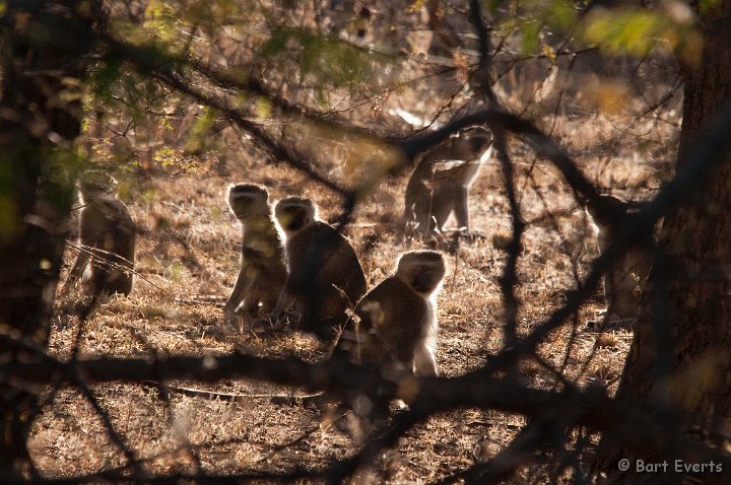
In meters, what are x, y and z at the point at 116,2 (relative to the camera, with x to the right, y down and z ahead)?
(-1.18, -1.14, 8.35)

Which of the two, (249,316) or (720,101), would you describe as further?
(249,316)

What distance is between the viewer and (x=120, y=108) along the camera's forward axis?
7.57 m

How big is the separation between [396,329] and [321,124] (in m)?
7.52

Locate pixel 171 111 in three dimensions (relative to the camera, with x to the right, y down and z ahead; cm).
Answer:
(-122, -82, 1105)

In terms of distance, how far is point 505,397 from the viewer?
13.6ft

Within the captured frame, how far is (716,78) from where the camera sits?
848 centimetres

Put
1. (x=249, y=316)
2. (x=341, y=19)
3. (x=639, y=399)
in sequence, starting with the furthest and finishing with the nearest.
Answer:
1. (x=249, y=316)
2. (x=341, y=19)
3. (x=639, y=399)

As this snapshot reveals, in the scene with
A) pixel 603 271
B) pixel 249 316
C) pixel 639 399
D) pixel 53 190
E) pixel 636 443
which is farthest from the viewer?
pixel 249 316

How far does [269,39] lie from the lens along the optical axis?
21.9 feet

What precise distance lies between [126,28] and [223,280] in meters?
11.5

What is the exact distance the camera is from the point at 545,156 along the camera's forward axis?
19.2 feet

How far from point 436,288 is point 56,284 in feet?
18.5

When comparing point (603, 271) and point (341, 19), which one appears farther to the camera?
point (341, 19)

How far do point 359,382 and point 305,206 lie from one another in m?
12.8

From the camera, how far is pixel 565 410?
13.2 ft

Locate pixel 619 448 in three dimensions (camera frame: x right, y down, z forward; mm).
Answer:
(1228, 998, 8523)

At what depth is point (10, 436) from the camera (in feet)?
25.3

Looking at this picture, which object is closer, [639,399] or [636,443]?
[636,443]

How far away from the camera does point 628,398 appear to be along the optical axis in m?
8.24

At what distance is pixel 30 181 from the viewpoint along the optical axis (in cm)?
687

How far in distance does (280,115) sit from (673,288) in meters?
1.62

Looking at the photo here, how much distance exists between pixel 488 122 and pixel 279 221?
11291mm
